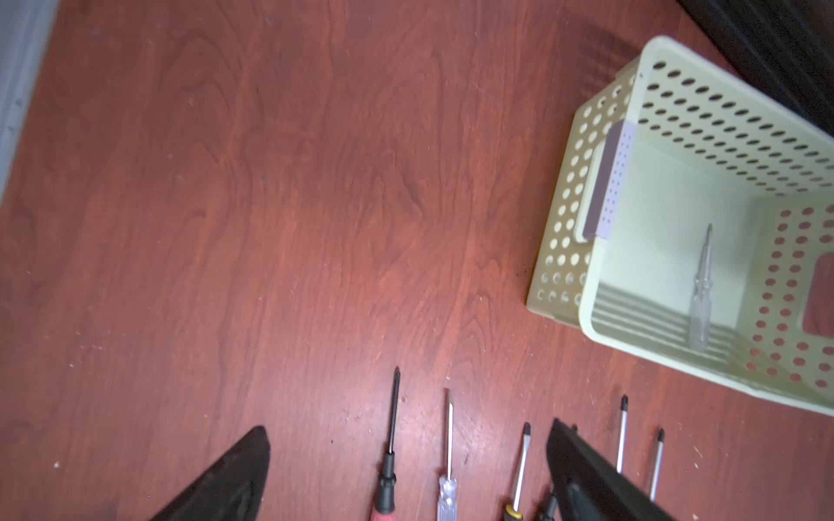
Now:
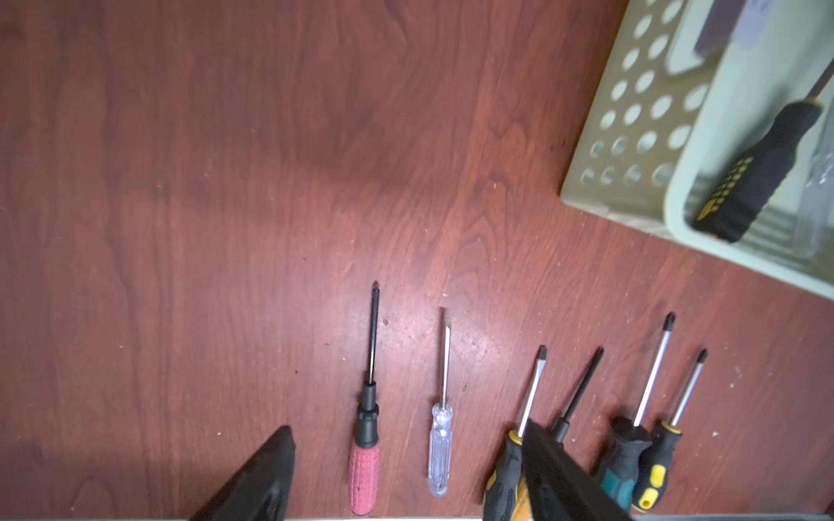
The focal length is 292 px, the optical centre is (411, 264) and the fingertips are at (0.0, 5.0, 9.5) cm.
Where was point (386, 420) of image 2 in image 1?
[401, 490]
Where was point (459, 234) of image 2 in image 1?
[457, 332]
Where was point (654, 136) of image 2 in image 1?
[573, 275]
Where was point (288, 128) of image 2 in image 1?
[347, 263]
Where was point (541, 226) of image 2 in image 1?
[515, 327]
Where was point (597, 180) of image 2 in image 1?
[546, 299]
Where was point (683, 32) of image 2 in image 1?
[579, 220]
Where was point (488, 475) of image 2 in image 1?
out of view
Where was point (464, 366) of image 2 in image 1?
[465, 440]
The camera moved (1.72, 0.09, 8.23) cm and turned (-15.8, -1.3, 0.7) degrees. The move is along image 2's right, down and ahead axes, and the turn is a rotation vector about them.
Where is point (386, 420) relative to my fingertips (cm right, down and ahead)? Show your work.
In image 1: (401, 490)
Lens distortion: small, but non-square pixels can throw off triangulation
Depth ≈ 22.5 cm
Right of the camera ≈ -2.0 cm
Down from the camera ≈ 11.2 cm
From the fingertips = (right, down, depth) - fingertips = (-2.0, 11.2, 22.5) - (0.0, 5.0, 9.5) = (-2.0, 6.2, 13.0) cm
Between the fingers? no
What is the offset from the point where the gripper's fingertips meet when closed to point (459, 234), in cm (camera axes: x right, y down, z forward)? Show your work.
In image 1: (457, 332)
Lens distortion: small, but non-square pixels can throw off triangulation
Depth ≈ 19.4 cm
Right of the camera = (x - centre x) · depth / focal length = (459 - 411) · 19.4 / 292 = 3.2 cm
Down from the camera = (y - centre y) · depth / focal length = (234 - 264) · 19.4 / 292 = -2.0 cm
From the fingertips = (right, down, depth) - fingertips = (3.2, -2.0, 19.4) - (0.0, 5.0, 9.5) = (3.2, -7.0, 9.9) cm
Between the fingers? no
